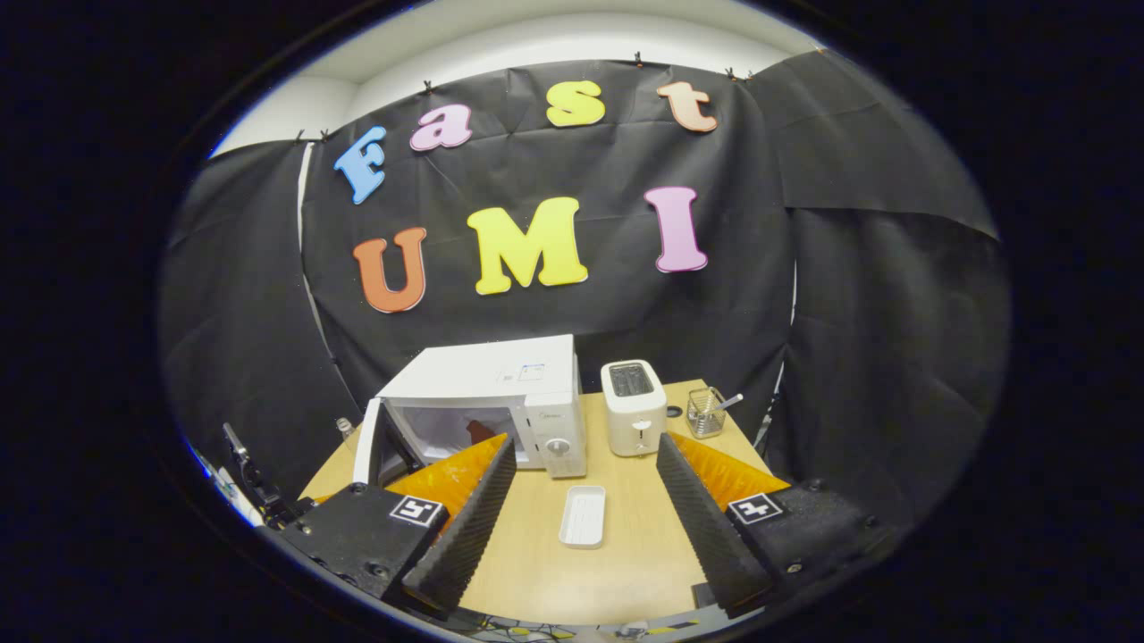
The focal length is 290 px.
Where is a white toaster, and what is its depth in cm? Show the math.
Pixel: (635, 406)
Edges: (606, 411), (666, 404)
Span in pixels = √((666 − 606)² + (411 − 404)²) = 60 px
True span ≈ 12.3 cm
Depth = focal length × true span ÷ span in pixels = 290 × 12.3 ÷ 60 = 59.5 cm
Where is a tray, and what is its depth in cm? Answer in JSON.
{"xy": [583, 515], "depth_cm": 42.5}
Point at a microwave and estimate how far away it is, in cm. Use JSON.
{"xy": [500, 402], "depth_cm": 47.9}
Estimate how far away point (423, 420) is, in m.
0.582
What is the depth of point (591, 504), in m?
0.454
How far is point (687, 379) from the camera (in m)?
0.983
